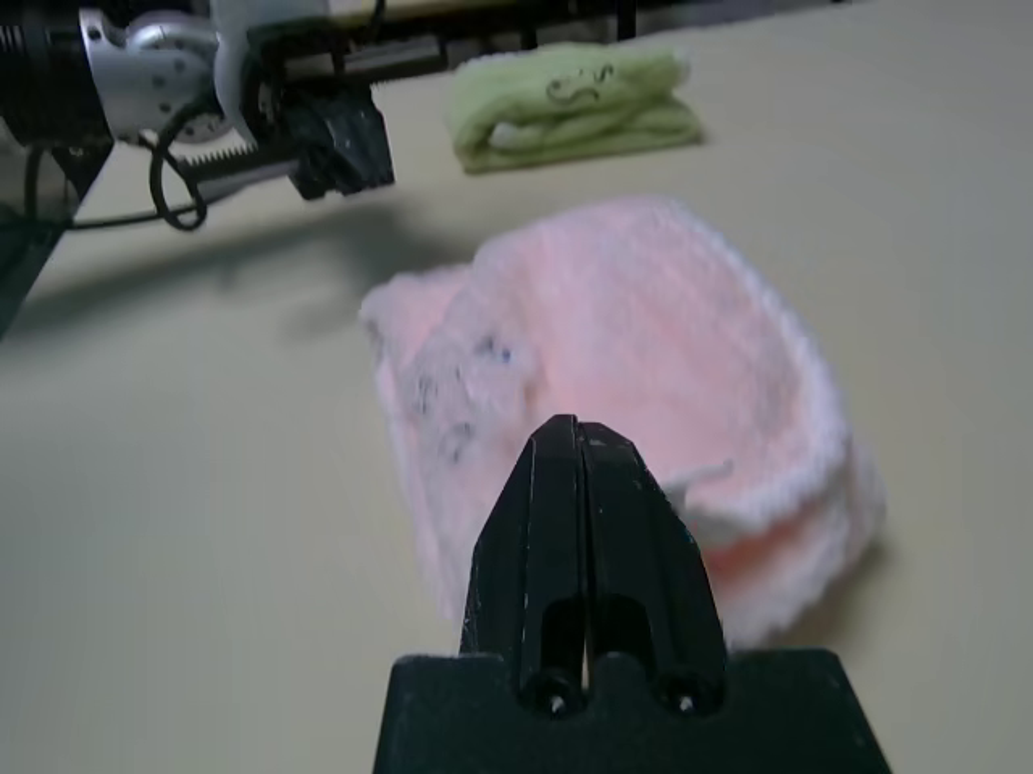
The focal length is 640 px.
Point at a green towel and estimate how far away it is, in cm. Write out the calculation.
Location: (572, 100)
Edge pixels: (448, 119), (673, 87)
Apparent size = √((673 − 448)² + (119 − 87)²) = 227 px
True size ≈ 16.0 cm
Distance from the camera = focal length × true size / apparent size = 640 × 16.0 / 227 = 45.1 cm
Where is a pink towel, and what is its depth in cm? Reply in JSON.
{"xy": [610, 313], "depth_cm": 20.5}
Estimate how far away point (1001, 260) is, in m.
0.310
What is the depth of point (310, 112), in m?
0.257
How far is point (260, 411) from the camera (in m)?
0.264
